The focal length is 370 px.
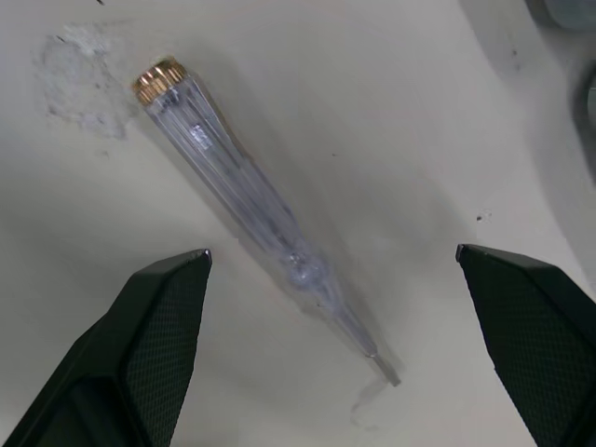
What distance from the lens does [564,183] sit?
133 mm

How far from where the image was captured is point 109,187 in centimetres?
9.7

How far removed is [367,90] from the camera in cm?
10.5

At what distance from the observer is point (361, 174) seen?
0.371 ft

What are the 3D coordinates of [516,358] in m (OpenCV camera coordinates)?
(0.045, 0.028, 0.076)

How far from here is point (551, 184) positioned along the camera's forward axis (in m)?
0.132

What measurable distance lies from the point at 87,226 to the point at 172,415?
0.182 feet

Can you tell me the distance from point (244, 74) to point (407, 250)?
7.7 cm

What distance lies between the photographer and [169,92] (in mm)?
91

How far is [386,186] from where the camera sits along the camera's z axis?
0.117 m

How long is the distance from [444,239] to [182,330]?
0.093m

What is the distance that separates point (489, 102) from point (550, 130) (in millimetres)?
27

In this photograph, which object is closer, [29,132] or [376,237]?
[29,132]

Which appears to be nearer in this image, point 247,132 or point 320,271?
point 247,132

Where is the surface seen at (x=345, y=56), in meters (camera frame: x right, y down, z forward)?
(0.012, -0.046, 0.100)

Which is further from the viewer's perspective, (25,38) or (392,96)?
(392,96)

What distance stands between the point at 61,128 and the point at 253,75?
1.96 inches

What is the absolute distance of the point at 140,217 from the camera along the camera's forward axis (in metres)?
0.101

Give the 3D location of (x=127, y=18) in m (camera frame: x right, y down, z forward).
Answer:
(-0.041, -0.049, 0.085)

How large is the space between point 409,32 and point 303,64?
1.25 inches

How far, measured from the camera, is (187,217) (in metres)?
0.103
